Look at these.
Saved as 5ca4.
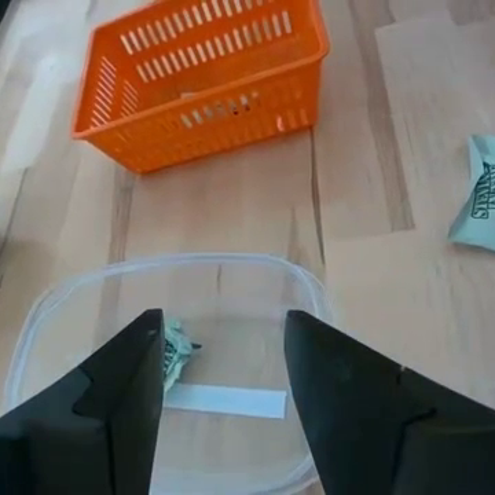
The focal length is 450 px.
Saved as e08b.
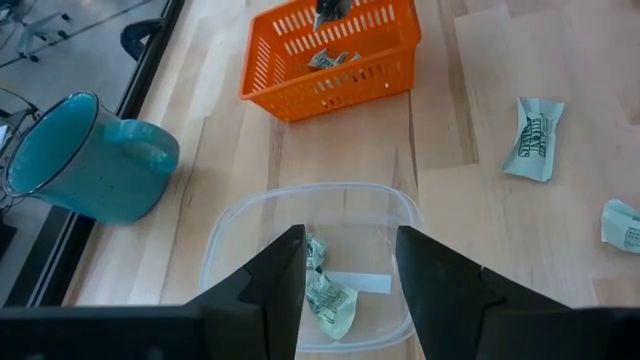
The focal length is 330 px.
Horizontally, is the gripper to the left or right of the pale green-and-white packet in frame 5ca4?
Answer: Left.
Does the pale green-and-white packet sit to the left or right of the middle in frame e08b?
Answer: Right.
